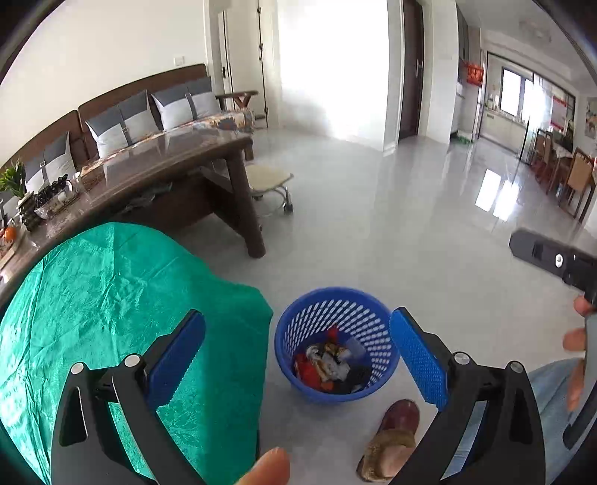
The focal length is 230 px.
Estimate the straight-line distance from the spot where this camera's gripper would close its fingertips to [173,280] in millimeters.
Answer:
200

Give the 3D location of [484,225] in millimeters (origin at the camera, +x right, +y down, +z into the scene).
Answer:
(1172, -154, 1090)

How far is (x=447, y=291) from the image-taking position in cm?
76.6

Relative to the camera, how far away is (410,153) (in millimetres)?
1961

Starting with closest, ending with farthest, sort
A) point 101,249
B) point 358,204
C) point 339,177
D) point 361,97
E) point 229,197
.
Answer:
point 101,249 < point 229,197 < point 358,204 < point 339,177 < point 361,97

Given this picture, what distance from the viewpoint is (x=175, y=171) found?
0.523 meters

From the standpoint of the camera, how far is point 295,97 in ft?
7.396

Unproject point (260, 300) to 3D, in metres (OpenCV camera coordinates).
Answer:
(-0.055, 0.073, 0.324)

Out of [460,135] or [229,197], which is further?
[460,135]

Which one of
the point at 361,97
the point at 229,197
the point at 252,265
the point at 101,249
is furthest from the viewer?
the point at 361,97

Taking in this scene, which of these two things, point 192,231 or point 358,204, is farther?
point 358,204

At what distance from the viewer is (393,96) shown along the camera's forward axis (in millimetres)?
1642

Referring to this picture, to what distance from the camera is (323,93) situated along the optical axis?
2002 millimetres

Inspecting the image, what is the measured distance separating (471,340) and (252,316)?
0.783 m

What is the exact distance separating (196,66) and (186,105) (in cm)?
52.8

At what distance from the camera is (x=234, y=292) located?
0.294m

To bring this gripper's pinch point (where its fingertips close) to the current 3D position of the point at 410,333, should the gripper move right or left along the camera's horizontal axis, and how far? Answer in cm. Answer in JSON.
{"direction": "right", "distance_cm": 4.8}

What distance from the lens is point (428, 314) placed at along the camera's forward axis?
705 millimetres

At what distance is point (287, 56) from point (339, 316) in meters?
2.772

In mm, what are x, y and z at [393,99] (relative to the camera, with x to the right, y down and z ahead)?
(877, -1400, 1655)

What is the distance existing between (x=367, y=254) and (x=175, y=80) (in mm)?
2144

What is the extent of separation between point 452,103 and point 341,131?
1.681 m

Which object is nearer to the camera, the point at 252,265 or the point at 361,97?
the point at 252,265

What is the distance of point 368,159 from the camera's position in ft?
5.769

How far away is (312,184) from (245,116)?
78.0 centimetres

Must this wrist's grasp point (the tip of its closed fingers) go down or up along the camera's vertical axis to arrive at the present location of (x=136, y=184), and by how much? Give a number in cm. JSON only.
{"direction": "up", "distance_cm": 20.1}

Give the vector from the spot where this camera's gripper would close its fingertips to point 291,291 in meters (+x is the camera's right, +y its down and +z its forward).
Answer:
(-0.025, 0.112, 0.674)
